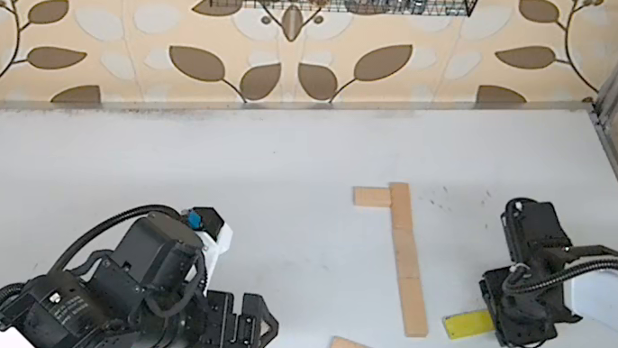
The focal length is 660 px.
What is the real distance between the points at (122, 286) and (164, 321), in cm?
6.5
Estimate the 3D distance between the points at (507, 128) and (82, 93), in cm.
78.7
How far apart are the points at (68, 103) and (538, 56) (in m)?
0.862
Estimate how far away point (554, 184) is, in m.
1.120
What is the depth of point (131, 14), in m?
1.108
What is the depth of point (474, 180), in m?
1.120
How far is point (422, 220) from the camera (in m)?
1.077
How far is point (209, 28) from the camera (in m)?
1.129
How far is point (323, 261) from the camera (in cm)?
102.0
